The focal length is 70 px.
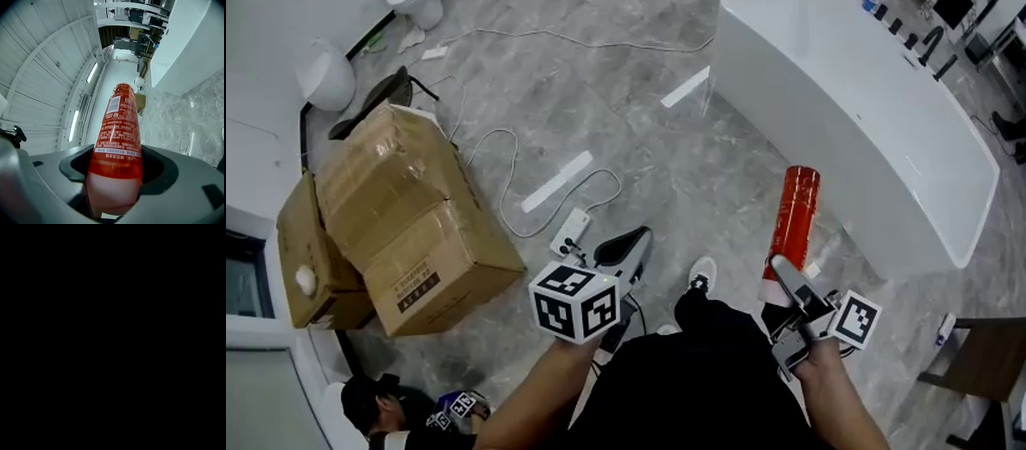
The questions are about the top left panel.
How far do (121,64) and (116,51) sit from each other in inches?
66.40

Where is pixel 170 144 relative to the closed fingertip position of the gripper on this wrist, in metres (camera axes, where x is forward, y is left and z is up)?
(0.745, -1.030, -0.531)

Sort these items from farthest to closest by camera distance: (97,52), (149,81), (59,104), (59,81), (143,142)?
1. (97,52)
2. (149,81)
3. (143,142)
4. (59,104)
5. (59,81)

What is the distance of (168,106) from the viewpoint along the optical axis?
1129 mm

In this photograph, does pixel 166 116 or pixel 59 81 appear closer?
pixel 166 116

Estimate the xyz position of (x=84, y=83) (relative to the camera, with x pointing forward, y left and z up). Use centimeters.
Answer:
(284.5, 128.1, 130.8)

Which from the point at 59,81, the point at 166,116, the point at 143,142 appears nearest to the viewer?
the point at 166,116

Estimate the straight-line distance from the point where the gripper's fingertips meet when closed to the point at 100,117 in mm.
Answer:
3487

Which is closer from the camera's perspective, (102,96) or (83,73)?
(83,73)

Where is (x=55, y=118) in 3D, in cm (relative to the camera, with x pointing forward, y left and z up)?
(172.1, 174.7, -19.2)

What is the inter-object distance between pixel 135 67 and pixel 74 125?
5079mm

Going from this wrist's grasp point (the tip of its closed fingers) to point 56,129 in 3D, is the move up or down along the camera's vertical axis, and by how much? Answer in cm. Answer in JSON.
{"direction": "down", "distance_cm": 51.2}

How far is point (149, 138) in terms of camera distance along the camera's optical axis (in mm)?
1731

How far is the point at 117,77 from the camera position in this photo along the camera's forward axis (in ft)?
12.93

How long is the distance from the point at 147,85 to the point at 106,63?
308.4 cm

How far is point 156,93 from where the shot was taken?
175.6cm

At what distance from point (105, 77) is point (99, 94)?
127.7 centimetres

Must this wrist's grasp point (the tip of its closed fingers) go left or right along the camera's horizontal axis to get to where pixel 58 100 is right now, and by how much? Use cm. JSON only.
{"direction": "left", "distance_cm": 164.1}

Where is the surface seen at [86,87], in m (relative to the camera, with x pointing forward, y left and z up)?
(2.928, 1.214, 1.162)

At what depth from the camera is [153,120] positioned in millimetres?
1715

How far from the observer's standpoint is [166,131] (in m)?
1.06

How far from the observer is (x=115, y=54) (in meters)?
4.36

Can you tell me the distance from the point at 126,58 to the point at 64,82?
4.73m

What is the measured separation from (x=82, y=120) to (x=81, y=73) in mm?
2039

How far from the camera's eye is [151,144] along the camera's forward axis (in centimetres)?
148.1

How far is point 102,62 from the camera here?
12.019 feet

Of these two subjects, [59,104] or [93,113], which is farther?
[93,113]
